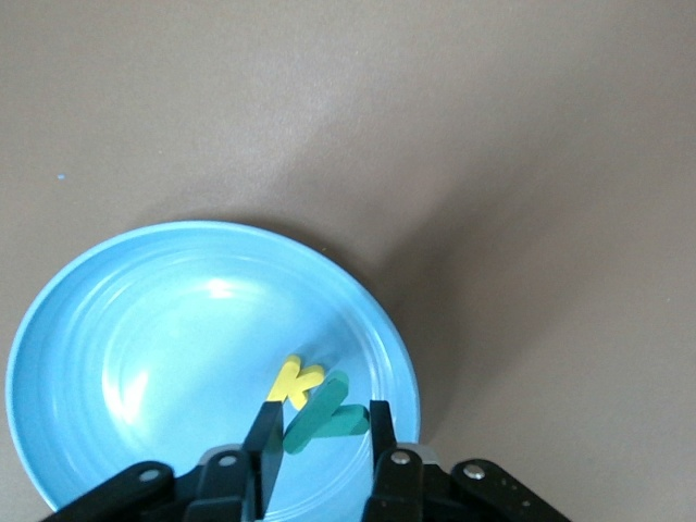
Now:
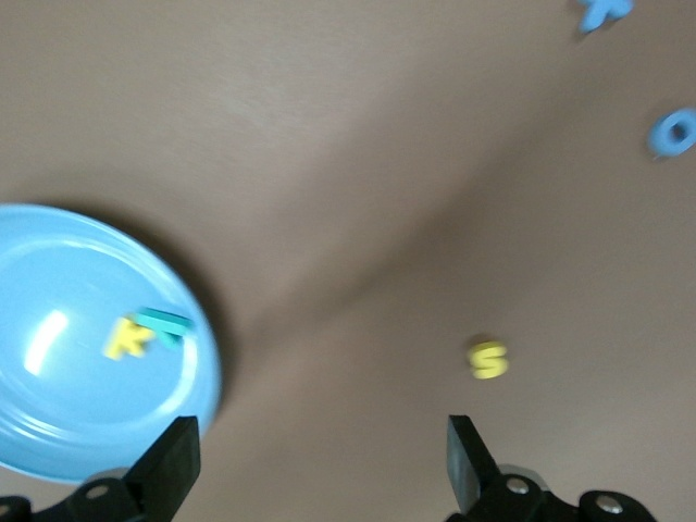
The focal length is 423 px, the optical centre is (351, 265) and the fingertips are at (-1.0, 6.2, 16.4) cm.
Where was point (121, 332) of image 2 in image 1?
[288, 381]
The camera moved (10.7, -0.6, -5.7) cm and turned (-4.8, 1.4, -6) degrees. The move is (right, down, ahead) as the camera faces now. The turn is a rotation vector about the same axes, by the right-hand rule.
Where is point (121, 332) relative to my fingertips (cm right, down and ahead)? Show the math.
Same point in image 1: (288, 381)
Lens distortion: small
With the camera's turn undone = (288, 381) rotated by (4.8, -1.4, 6) degrees = (269, 337)
Parallax in x = 269 - 121 = 148 px
Pixels from centre = 269 - 351 = -82 px
Depth = (focal length × move right - pixels from centre × move ahead) / parallax = (423 × 10.7 - (-82) × (-5.7)) / 148 = (4526.1 - 467.4) / 148 = 4058.7 / 148 = 27.4 cm
Right of the camera ≈ -15.1 cm
Down from the camera ≈ 4.3 cm
From the fingertips = (right, down, depth) - fingertips = (-15.1, 4.3, 27.4) - (-1.0, 6.2, 16.4) = (-14.1, -1.9, 11.0) cm
Is that point where the fingertips would close? no
